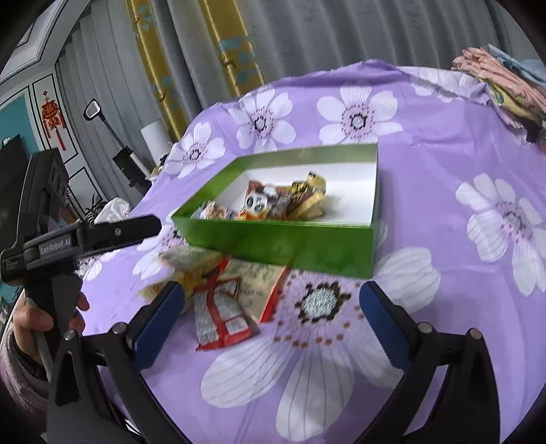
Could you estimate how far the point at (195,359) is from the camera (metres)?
about 0.166 metres
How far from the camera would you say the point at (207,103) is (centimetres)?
about 100.8 centimetres
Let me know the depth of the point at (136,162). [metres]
about 1.204 metres
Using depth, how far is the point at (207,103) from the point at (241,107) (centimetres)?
about 59.2 centimetres
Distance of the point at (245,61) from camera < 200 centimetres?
yes
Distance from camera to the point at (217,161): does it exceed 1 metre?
no
